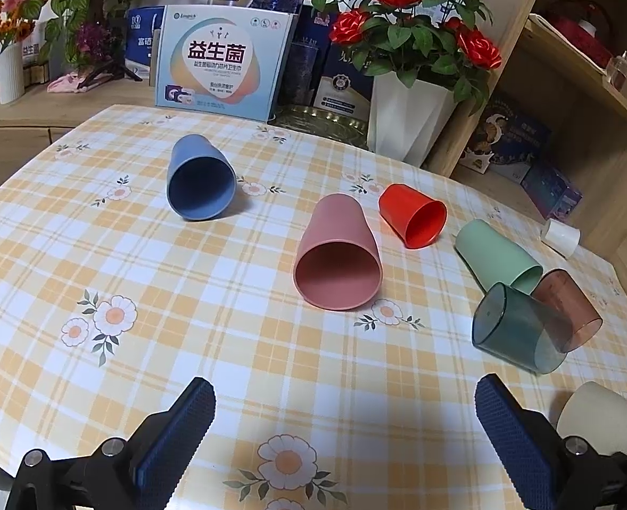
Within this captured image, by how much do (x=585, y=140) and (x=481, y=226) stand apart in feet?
2.070

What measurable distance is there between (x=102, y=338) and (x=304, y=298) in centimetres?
17.0

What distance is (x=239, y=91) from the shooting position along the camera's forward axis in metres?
0.593

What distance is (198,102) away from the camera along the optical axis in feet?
1.998

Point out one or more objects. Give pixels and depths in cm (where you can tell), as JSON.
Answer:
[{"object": "pink cup", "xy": [337, 259], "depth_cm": 31.2}, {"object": "green cup", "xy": [498, 255], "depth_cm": 32.1}, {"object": "red cup", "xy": [412, 215]}, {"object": "round bench", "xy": [52, 229]}, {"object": "clear teal cup", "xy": [519, 330]}, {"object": "clear brown cup", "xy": [566, 308]}]

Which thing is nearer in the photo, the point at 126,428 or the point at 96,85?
the point at 126,428

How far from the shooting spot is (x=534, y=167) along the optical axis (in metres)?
0.755

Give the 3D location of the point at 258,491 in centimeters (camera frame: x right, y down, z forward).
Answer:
(-3.7, 14.1, 15.9)

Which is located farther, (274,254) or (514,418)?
(274,254)

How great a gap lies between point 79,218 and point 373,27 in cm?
45.7

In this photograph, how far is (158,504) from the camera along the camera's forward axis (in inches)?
2.32

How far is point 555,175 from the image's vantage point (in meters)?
0.657

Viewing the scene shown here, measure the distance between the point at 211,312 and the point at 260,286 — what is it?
5.0 centimetres

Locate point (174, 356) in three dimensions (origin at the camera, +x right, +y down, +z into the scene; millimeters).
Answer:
(-102, 70, 214)

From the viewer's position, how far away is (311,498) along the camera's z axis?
16.2cm

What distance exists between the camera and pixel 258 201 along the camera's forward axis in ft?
1.220

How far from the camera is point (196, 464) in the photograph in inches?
6.39

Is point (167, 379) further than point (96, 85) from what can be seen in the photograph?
No
